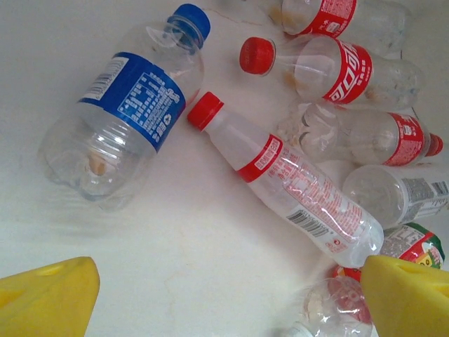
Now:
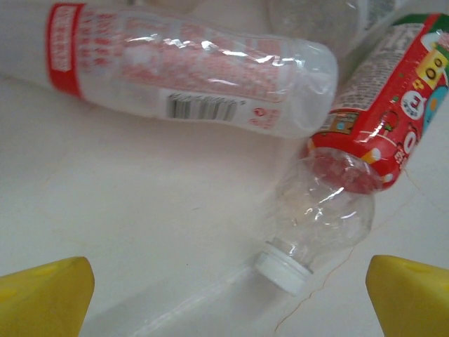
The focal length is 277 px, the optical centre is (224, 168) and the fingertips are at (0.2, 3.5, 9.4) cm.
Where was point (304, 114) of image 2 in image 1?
[358, 255]
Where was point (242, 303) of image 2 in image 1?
out of view
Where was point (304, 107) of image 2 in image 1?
[360, 252]
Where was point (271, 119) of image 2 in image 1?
[340, 248]
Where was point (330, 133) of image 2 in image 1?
[359, 272]
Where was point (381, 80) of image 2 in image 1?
[395, 255]
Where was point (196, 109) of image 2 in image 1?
[306, 222]
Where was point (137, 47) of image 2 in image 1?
[302, 180]
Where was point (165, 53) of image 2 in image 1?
[313, 189]
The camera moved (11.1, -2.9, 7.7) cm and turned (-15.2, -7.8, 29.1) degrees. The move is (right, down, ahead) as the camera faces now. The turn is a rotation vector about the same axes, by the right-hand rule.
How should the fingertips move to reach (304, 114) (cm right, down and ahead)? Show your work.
Same point in image 1: (358, 255)
Lens distortion: small
Without the rotation = (358, 255) rotated by (15.2, 7.8, -29.1) degrees = (414, 96)
Shift in x = 414 - 304 = 110 px
Pixels from centre = 414 - 224 = 190 px
Depth = (focal length · move right - pixels from centre · move ahead) / shift = (277 · 11.1 - 190 · 7.7) / 110 = (3074.7 - 1463) / 110 = 1611.7 / 110 = 14.7 cm
Right of the camera = (x - centre x) · depth / focal length = (304 - 224) · 14.7 / 277 = 4.2 cm
Down from the camera = (y - centre y) · depth / focal length = (114 - 168) · 14.7 / 277 = -2.9 cm
Offset = (right, down, depth) - fingertips = (4.2, -2.9, 14.7) - (0.2, 3.5, 9.4) = (4.0, -6.4, 5.3) cm
Between the fingers? no
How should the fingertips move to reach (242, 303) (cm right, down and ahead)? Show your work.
Same point in image 1: out of view, so can't triangulate
Estimated depth ≈ 18.6 cm
Right of the camera = (x - centre x) · depth / focal length = (242 - 224) · 18.6 / 277 = 1.2 cm
Down from the camera = (y - centre y) · depth / focal length = (303 - 168) · 18.6 / 277 = 9.1 cm
Offset = (right, down, depth) - fingertips = (1.2, 9.1, 18.6) - (0.2, 3.5, 9.4) = (1.0, 5.6, 9.2) cm
Between the fingers? no
